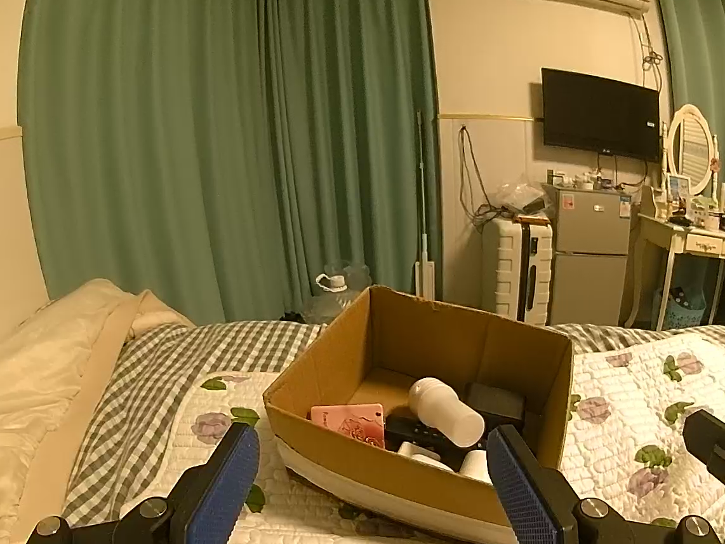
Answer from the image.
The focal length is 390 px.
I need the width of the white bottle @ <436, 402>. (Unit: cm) 3.4 cm.
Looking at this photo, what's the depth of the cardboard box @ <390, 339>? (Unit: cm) 43.0 cm.
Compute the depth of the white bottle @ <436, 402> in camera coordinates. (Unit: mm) 340 mm.
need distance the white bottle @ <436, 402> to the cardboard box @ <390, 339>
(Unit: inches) 4.4 in.
